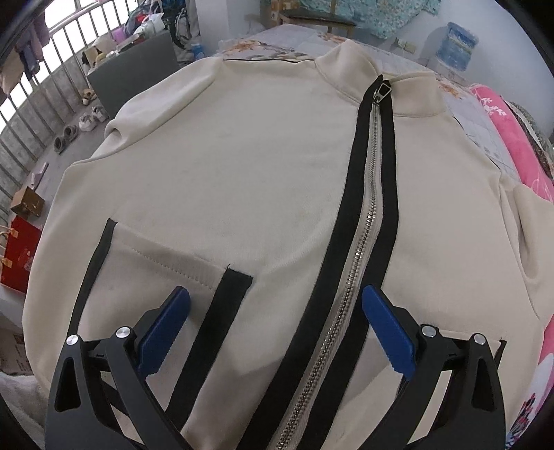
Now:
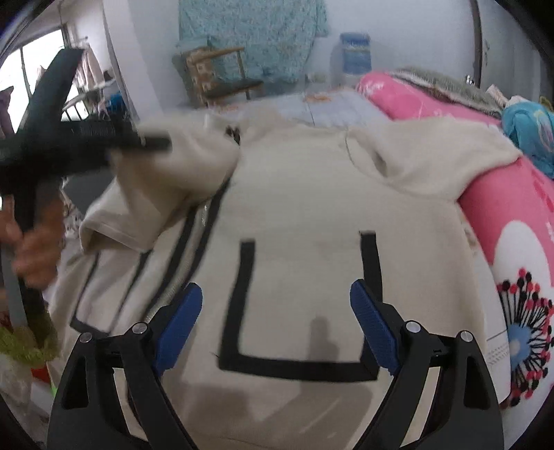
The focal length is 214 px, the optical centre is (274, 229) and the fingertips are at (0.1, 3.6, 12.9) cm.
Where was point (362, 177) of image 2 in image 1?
[514, 259]
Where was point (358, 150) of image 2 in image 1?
[508, 209]
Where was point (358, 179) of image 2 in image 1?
[512, 261]
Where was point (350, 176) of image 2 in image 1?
[509, 252]
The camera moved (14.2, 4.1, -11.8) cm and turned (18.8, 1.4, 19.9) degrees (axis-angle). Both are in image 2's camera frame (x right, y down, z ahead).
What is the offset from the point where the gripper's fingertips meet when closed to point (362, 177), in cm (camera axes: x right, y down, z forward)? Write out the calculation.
Same point in image 1: (514, 259)
Lens distortion: too large to triangulate
Estimated depth ≈ 22.7 cm
Right of the camera ≈ 10.2 cm
Down from the camera ≈ -6.0 cm
Offset = (right, down, depth) - fingertips = (10.2, -6.0, 22.7) - (0.1, 3.6, 12.9) = (10.1, -9.6, 9.8) cm
Between the fingers? no
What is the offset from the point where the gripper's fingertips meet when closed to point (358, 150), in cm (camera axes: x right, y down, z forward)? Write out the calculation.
Same point in image 1: (508, 209)
Lens distortion: too large to triangulate
Estimated depth ≈ 26.9 cm
Right of the camera ≈ 11.8 cm
Down from the camera ≈ -11.0 cm
Offset = (right, down, depth) - fingertips = (11.8, -11.0, 26.9) - (0.1, 3.6, 12.9) = (11.7, -14.6, 14.0) cm
Between the fingers? no
